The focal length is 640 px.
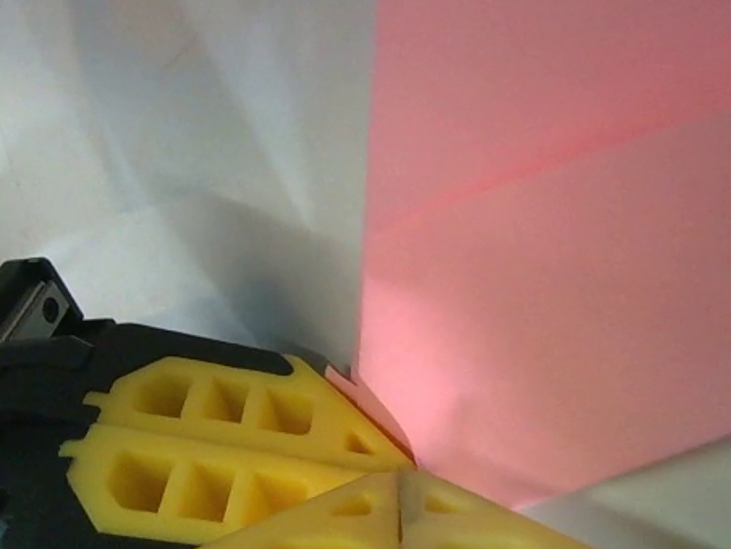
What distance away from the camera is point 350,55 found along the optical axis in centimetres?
10.9

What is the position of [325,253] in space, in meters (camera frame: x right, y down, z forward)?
(-0.008, -0.004, 0.134)

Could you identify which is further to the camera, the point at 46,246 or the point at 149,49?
the point at 46,246

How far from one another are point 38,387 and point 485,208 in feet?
0.29

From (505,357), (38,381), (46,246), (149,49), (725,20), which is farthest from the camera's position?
(46,246)

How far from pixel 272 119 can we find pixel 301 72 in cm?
1.6

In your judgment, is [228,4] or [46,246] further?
[46,246]

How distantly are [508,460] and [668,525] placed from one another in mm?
28

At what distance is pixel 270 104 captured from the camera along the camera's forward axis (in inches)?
5.29

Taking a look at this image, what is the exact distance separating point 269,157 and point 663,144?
90mm

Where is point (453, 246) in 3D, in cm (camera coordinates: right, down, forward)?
(1.4, -0.4, 10.2)

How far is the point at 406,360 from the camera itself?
12.2 centimetres

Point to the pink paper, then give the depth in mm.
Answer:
[605, 214], 79 mm

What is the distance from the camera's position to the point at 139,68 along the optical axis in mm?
185

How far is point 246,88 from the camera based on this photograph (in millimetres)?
140

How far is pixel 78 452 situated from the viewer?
113mm

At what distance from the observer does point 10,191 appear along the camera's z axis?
16.49 inches

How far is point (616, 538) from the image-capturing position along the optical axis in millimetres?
92
